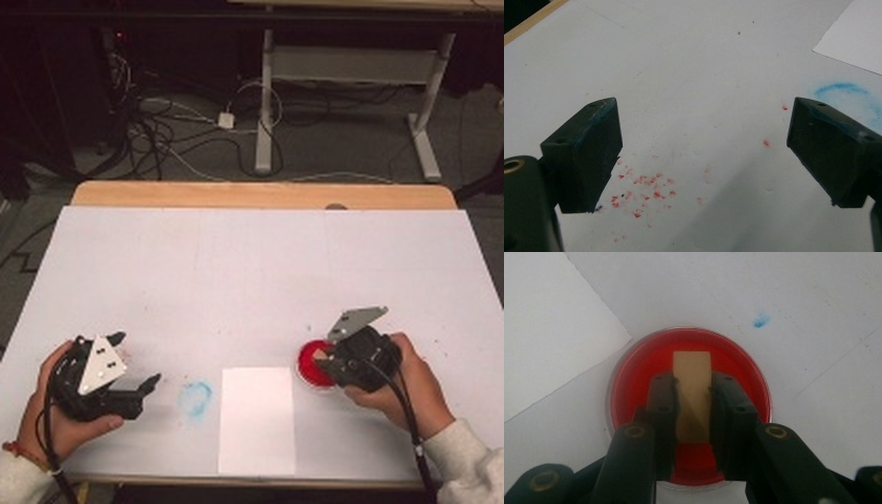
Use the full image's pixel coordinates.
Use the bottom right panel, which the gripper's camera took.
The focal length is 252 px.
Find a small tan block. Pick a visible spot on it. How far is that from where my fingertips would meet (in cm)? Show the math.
Where the fingertips would meet: at (690, 400), depth ≈ 11.2 cm
Small tan block: at (692, 370), depth ≈ 9.8 cm
Ahead = object depth - fingertip depth = 9.8 - 11.2 = -1.4 cm
Right of the fingertips ≈ 0.0 cm
Down from the fingertips ≈ -1.3 cm
Straight-line distance = sqrt(ahead^2 + right^2 + down^2) = sqrt((-1.4)^2 + 0.0^2 + (-1.3)^2) = 1.9 cm
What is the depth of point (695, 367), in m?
0.098
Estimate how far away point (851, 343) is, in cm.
15.3
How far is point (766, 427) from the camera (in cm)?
7.4
